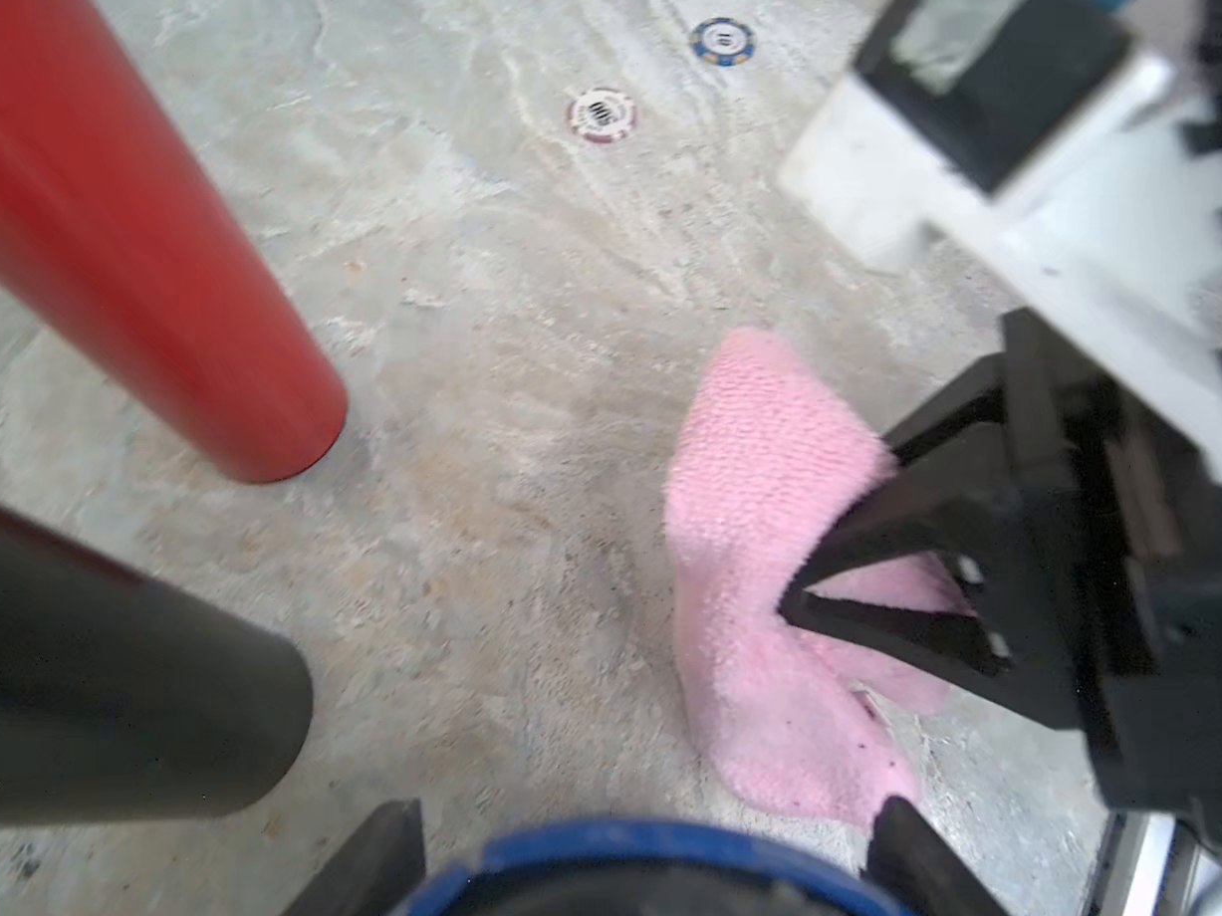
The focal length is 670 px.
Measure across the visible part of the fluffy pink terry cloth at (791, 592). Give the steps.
True size ≈ 15.2 cm
Edges: (731, 333), (844, 821)
Apparent size = √((844 - 731)² + (821 - 333)²) = 501 px
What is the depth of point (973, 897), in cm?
7.2
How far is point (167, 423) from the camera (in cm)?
25.3
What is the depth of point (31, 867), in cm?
22.9
